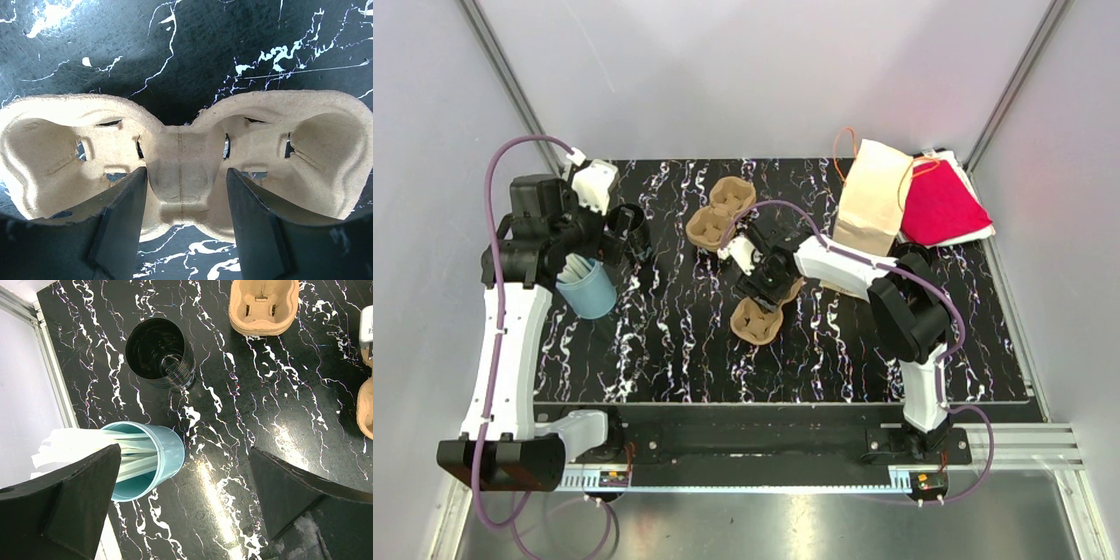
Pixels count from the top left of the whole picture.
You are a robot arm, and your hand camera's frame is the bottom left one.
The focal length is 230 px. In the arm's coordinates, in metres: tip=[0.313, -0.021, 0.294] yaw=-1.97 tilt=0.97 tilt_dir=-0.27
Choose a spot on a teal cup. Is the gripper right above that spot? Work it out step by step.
Teal cup: at (171, 452)
Spot straight below the gripper: (214, 446)
Gap right in the picture: about -0.059 m
Gap up in the picture: about -0.009 m
Picture right, in the arm's axes = (cos(yaw), sin(yaw)) = (cos(-1.97), sin(-1.97)) = (-0.389, -0.921)
Picture up, in the arm's axes = (-sin(yaw), cos(yaw)) = (0.921, -0.389)
Move = gap right * picture right + gap up * picture up = -0.059 * (-0.389, -0.921) + (-0.009) * (0.921, -0.389) = (0.015, 0.058) m
Goal = tip + move = (0.313, -0.021) + (0.015, 0.058) = (0.328, 0.037) m
Length of the move = sqrt(0.015^2 + 0.058^2) = 0.060 m
Lined up (within 0.02 m)? 0.060 >= 0.02, so no
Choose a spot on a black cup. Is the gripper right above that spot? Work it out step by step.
Black cup: at (160, 352)
Spot straight below the gripper: (214, 446)
Gap right in the picture: about -0.085 m
Gap up in the picture: about 0.158 m
Picture right, in the arm's axes = (cos(yaw), sin(yaw)) = (cos(-1.97), sin(-1.97)) = (-0.389, -0.921)
Picture up, in the arm's axes = (-sin(yaw), cos(yaw)) = (0.921, -0.389)
Move = gap right * picture right + gap up * picture up = -0.085 * (-0.389, -0.921) + 0.158 * (0.921, -0.389) = (0.179, 0.017) m
Goal = tip + move = (0.313, -0.021) + (0.179, 0.017) = (0.492, -0.004) m
Length of the move = sqrt(0.179^2 + 0.017^2) = 0.180 m
Lined up (within 0.02 m)? 0.180 >= 0.02, so no
